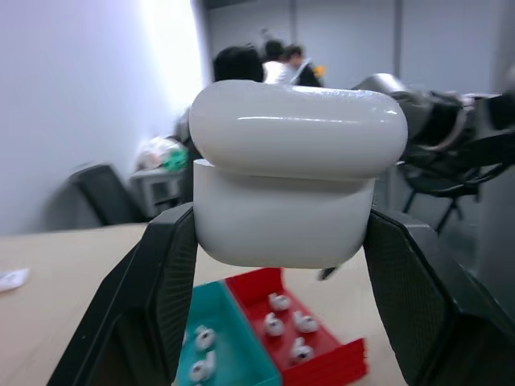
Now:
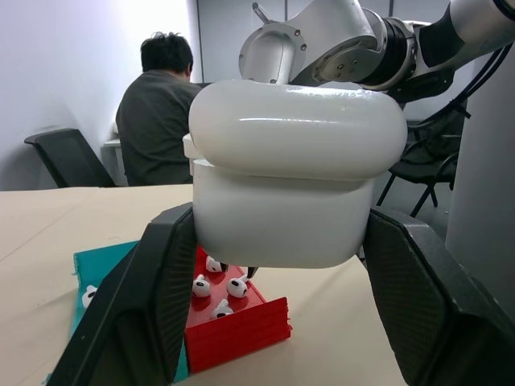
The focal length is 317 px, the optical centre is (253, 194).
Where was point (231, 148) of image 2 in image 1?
moved
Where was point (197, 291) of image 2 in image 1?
[271, 330]
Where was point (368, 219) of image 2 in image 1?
on the gripper
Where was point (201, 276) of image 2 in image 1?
[271, 315]
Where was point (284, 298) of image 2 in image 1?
[360, 340]
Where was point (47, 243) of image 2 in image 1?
hidden
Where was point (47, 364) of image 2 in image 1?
out of view
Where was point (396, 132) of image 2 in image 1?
on the gripper
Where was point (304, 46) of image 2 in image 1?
hidden
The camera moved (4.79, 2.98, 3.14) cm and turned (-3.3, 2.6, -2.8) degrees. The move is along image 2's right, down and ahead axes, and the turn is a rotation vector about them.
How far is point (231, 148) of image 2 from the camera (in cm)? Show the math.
Match in image 1: it moved, so can't triangulate
Depth by eye ≈ 7.4 cm
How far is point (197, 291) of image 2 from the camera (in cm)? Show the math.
Match in image 1: (271, 330)
Lens distortion: small
Corrected for the turn = (271, 330) rotated by (3.3, -2.6, 2.8) degrees = (250, 309)
Shift in x = 250 − 197 = 53 px
Pixels from centre = 250 − 253 = -3 px
Depth = (focal length × move right − pixels from centre × move ahead) / shift = (317 × 4.79 − (-3) × 3.14) / 53 = (1518.43 − (-9.42)) / 53 = 1527.85 / 53 = 28.8 cm
